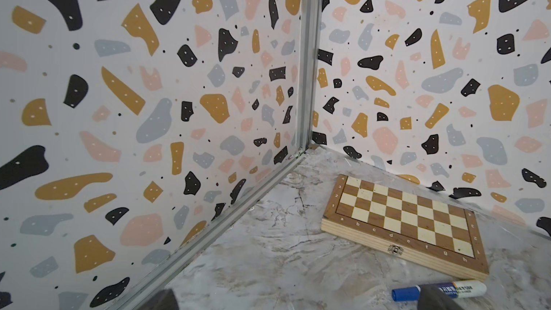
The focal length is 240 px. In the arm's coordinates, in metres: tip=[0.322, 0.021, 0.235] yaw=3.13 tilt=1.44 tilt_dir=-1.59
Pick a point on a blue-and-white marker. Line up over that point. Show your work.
Blue-and-white marker: pixel (466, 289)
Spot straight below the gripper: below the picture
Offset right in the picture ~ 0.238 m
Offset up in the picture ~ 0.129 m
Picture right, in the arm's axes = (cos(yaw), sin(yaw)) = (cos(3.13), sin(3.13)) = (-1.000, 0.012)
Picture up, in the arm's axes = (-sin(yaw), cos(yaw)) = (-0.012, -1.000)
Move = offset right * picture right + offset up * picture up = 0.238 * (-1.000, 0.012) + 0.129 * (-0.012, -1.000) = (-0.240, -0.126) m
Goal = tip + move = (0.322, 0.021) + (-0.240, -0.126) = (0.082, -0.105) m
Distance to move = sqrt((-0.240)**2 + (-0.126)**2) = 0.271 m
Lined up to begin with (within 0.02 m)? 0.271 >= 0.02, so no
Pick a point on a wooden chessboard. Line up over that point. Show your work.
Wooden chessboard: pixel (403, 222)
Spot straight below the gripper: below the picture
Offset right in the picture ~ 0.181 m
Offset up in the picture ~ 0.223 m
Picture right, in the arm's axes = (cos(yaw), sin(yaw)) = (cos(3.13), sin(3.13)) = (-1.000, 0.012)
Picture up, in the arm's axes = (-sin(yaw), cos(yaw)) = (-0.012, -1.000)
Move = offset right * picture right + offset up * picture up = 0.181 * (-1.000, 0.012) + 0.223 * (-0.012, -1.000) = (-0.184, -0.221) m
Goal = tip + move = (0.322, 0.021) + (-0.184, -0.221) = (0.138, -0.200) m
Distance to move = sqrt((-0.184)**2 + (-0.221)**2) = 0.288 m
Lined up to begin with (within 0.02 m)? 0.288 >= 0.02, so no
